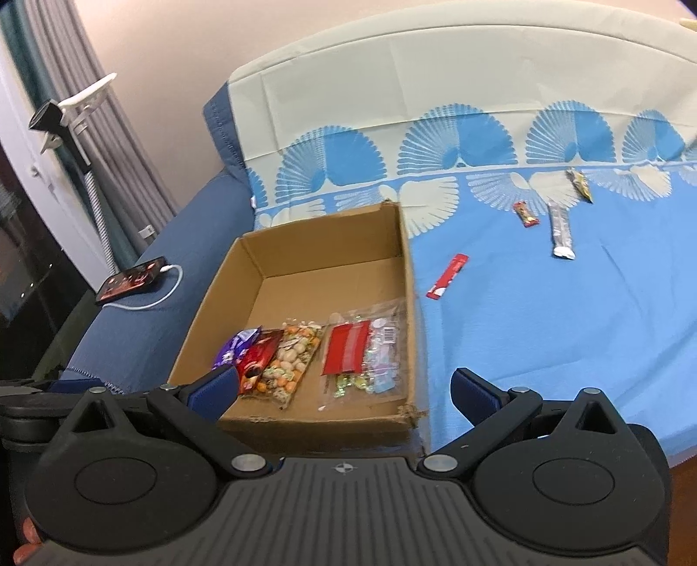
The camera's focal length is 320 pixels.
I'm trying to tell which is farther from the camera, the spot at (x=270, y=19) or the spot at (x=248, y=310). The spot at (x=270, y=19).
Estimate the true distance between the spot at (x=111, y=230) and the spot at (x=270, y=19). 30.0 inches.
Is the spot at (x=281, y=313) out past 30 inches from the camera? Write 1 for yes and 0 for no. 0
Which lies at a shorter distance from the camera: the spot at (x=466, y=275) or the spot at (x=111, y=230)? The spot at (x=466, y=275).
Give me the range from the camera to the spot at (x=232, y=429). 11.3 inches.
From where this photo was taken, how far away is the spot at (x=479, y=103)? 22.4 inches.
